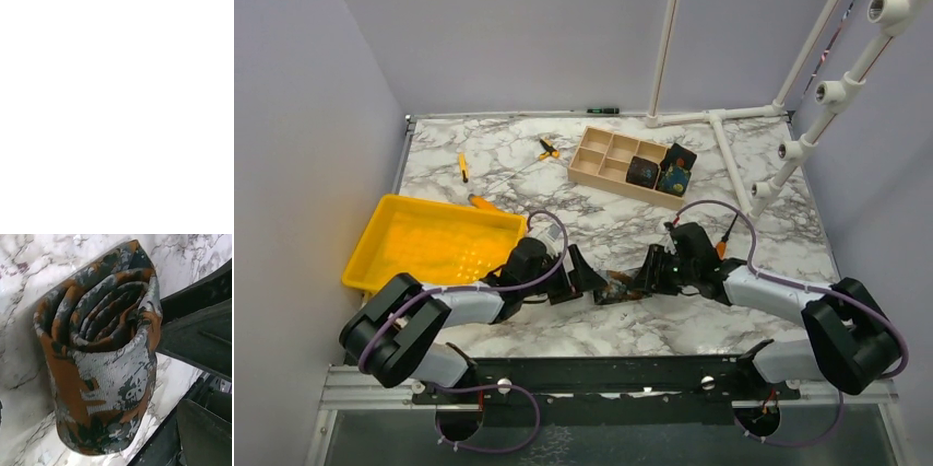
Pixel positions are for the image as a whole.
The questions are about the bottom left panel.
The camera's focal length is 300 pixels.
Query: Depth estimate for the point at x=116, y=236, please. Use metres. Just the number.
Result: 0.213
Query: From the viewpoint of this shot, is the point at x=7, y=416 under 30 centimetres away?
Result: yes
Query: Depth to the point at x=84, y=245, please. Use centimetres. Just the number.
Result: 18.7
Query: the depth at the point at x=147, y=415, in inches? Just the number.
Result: 12.5
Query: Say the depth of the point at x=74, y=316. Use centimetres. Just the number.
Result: 16.4
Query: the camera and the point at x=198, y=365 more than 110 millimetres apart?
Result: yes
